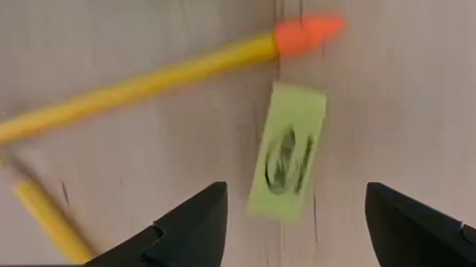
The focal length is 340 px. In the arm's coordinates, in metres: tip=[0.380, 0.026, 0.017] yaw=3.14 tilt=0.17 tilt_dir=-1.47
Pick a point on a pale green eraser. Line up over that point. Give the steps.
Pale green eraser: pixel (288, 152)
Where the gripper would land: (296, 178)
Gap right in the image ≈ -0.004 m
Gap up in the image ≈ 0.010 m
Image right, in the arm's axes = (cos(yaw), sin(yaw)) = (cos(3.14), sin(3.14)) = (-1.000, 0.002)
Image up, in the arm's axes = (-sin(yaw), cos(yaw)) = (-0.002, -1.000)
Move = gap right × image right + gap up × image up = -0.004 × (-1.000, 0.002) + 0.010 × (-0.002, -1.000) = (0.004, -0.010) m
Goal = tip + move = (0.380, 0.026) + (0.004, -0.010) = (0.384, 0.016) m
Distance to move = √(0.004² + (-0.010)²) = 0.011 m
Lined up before the move (within 0.02 m)? 0.011 < 0.02, so yes
